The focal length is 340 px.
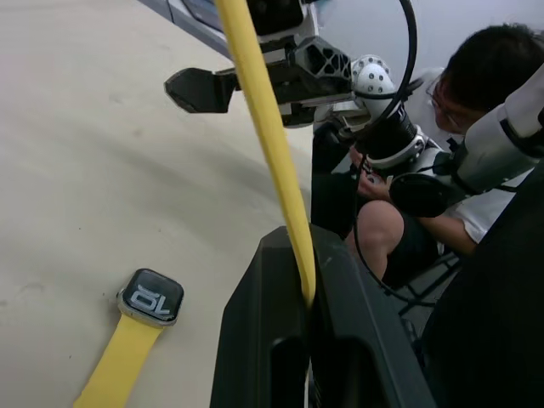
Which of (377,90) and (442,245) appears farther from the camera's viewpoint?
(442,245)

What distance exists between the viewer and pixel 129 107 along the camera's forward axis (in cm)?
33.1

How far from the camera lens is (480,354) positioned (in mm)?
223

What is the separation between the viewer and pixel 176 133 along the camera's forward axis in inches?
13.53

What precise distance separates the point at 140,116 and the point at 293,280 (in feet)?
1.031

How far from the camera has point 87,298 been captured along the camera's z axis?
0.184 meters

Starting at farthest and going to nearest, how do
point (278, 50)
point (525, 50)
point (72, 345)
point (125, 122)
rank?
point (525, 50)
point (125, 122)
point (278, 50)
point (72, 345)

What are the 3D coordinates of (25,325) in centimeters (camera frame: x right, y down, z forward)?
(-11.9, 5.9, 16.1)

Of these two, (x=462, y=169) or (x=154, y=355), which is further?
(x=462, y=169)

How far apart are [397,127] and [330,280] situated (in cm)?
33.0

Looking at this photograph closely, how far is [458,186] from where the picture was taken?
0.356 m

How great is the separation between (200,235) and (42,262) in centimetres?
10.7

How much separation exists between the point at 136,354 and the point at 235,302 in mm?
143

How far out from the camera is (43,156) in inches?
9.25

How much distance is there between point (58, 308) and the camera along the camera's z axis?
0.174 meters

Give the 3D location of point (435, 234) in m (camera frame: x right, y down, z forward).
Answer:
(0.461, 0.086, 0.935)

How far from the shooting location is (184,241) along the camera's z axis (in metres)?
0.250
